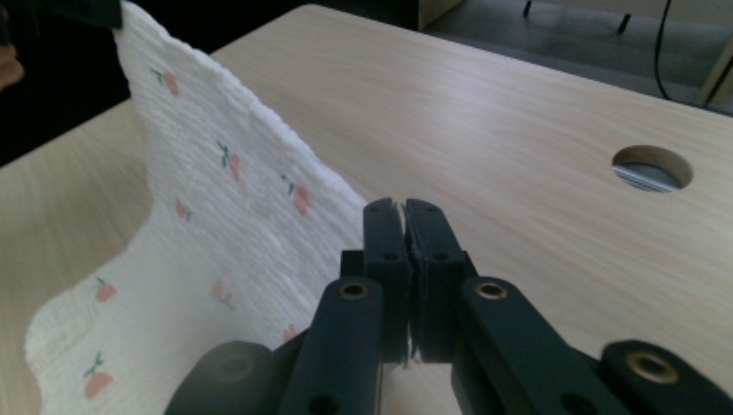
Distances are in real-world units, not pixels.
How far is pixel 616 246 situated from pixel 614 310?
0.046 meters

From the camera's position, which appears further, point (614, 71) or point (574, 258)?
point (614, 71)

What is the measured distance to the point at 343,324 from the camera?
0.061 metres

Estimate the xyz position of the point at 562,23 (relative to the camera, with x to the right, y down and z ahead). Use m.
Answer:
(0.883, -0.824, 1.673)

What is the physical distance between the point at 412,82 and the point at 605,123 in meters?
0.191

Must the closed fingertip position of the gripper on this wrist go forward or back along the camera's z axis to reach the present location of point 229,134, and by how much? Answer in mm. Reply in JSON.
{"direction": "forward", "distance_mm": 103}

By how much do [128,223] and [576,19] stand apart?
1958 mm

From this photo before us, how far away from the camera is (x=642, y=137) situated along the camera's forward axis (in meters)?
0.297

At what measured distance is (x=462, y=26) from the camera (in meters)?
1.824

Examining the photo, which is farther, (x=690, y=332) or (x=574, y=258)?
(x=574, y=258)

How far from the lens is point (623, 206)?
10.22 inches

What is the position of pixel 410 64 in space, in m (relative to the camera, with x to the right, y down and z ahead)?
(0.052, -0.164, 0.433)

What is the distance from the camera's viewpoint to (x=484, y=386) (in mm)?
65

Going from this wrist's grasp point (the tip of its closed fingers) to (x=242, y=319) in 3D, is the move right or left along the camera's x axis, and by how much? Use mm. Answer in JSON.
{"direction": "left", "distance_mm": 90}

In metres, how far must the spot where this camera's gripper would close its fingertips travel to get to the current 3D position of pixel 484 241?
0.169

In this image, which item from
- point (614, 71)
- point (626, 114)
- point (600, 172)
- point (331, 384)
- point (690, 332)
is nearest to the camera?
point (331, 384)

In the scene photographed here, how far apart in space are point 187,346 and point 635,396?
0.264m

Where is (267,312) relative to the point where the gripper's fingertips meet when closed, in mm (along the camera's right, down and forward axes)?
(-70, 58, 120)

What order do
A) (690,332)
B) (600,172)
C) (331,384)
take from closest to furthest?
(331,384), (690,332), (600,172)

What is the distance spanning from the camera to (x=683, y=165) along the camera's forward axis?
0.897 feet

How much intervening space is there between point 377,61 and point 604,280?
1.115 ft

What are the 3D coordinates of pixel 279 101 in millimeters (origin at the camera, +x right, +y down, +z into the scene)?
(-100, -123, 435)

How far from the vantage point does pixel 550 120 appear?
0.330m

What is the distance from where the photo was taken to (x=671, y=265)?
22.7 centimetres

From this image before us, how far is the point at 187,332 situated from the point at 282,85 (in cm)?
30.9

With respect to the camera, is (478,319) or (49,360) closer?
(478,319)

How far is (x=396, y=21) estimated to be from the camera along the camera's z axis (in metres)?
1.240
